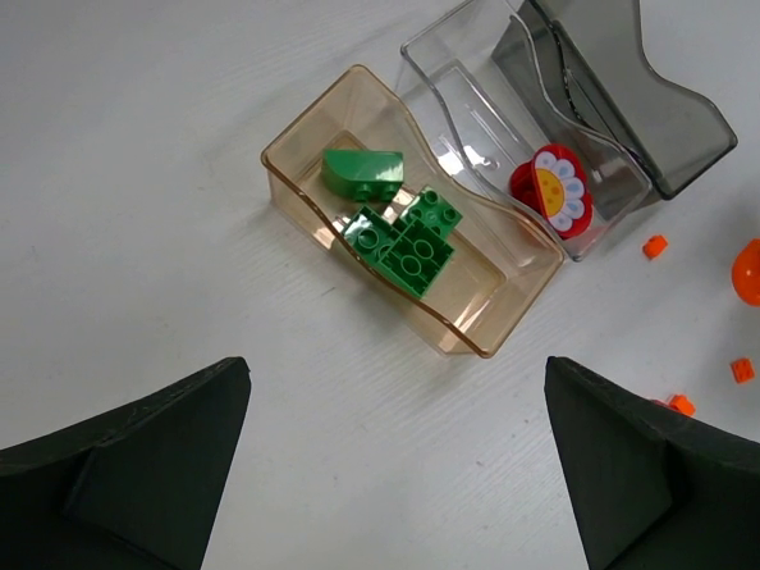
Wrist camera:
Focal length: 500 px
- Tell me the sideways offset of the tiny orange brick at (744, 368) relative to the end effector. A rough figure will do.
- right 27 cm
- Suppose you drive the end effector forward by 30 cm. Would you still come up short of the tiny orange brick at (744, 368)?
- no
